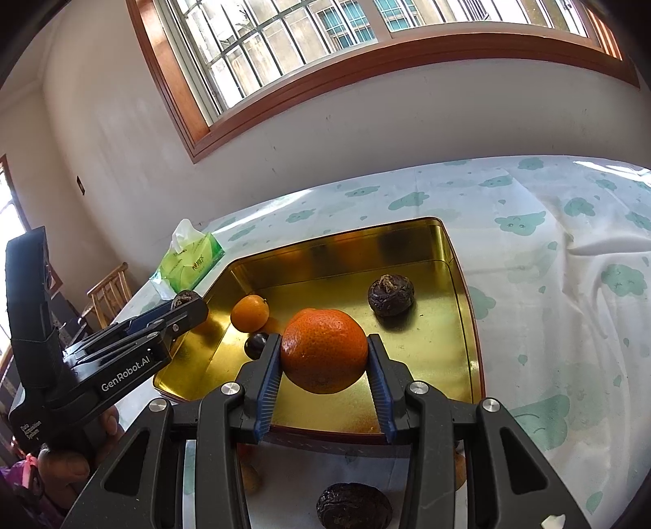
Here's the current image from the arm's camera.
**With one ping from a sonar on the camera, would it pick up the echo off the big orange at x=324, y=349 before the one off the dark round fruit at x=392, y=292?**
yes

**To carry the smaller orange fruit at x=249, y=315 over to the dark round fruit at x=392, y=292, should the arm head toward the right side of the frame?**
yes

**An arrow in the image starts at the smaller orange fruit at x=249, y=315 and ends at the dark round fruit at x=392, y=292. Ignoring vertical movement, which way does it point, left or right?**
right

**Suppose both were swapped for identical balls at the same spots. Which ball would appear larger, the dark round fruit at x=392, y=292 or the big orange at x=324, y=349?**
the big orange

